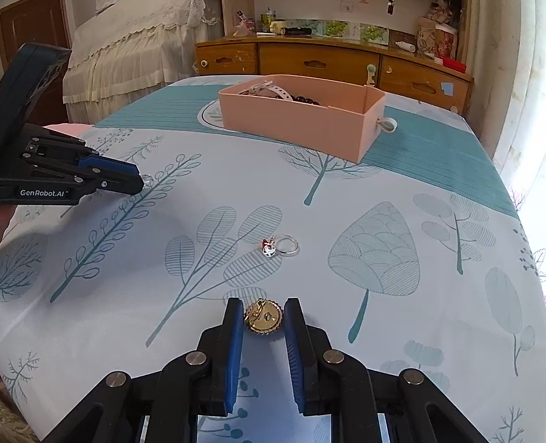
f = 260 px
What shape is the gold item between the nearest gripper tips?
It is round.
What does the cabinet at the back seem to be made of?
It seems to be made of wood.
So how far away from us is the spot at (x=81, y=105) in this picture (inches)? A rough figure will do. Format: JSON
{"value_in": 60}
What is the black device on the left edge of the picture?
It looks like another robot gripper.
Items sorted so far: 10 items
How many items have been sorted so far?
10 items
